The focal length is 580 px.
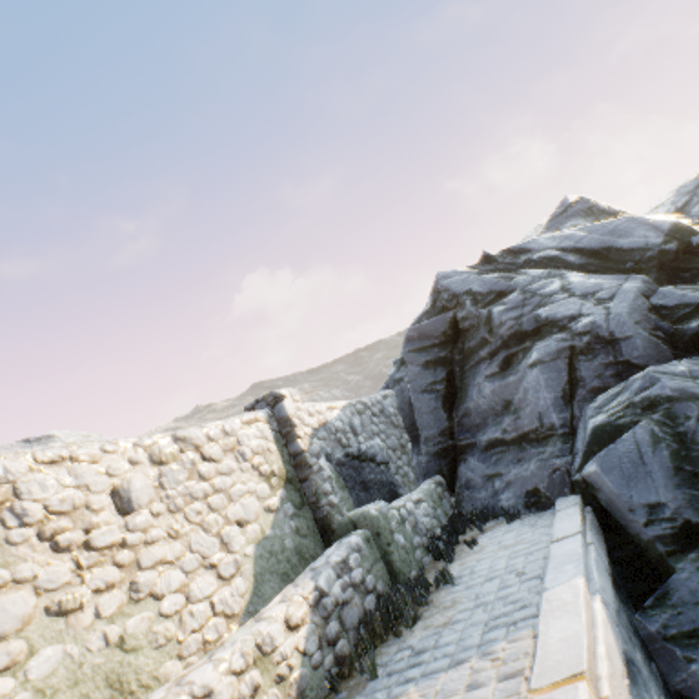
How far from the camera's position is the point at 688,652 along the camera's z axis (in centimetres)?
647

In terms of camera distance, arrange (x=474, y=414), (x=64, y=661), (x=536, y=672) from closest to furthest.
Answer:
1. (x=536, y=672)
2. (x=64, y=661)
3. (x=474, y=414)

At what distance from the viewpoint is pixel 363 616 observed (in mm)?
6759

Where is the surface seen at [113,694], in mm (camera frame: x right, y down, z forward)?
(-1798, 2610, 4699)

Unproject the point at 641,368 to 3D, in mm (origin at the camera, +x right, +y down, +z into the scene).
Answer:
(4198, 252, 8423)

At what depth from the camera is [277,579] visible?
7.15 metres

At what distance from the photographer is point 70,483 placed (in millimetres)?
5147

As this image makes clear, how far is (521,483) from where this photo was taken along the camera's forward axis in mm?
9547

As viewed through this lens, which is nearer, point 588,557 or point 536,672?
point 536,672

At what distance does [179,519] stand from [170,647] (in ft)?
3.84

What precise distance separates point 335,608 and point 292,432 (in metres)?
2.82

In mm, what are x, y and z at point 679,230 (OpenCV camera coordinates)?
(6100, -2219, 10592)

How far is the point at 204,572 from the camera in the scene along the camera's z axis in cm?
612

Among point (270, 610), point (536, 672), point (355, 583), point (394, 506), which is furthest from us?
point (394, 506)

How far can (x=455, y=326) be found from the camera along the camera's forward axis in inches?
471

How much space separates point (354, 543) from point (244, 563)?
1.37 m

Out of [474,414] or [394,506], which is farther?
[474,414]

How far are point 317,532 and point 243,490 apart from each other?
162 cm

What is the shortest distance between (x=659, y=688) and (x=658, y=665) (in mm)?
877

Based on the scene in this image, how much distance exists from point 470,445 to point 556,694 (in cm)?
784

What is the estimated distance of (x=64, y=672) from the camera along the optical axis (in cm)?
443

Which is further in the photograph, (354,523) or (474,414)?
(474,414)

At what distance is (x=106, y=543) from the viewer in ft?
17.1
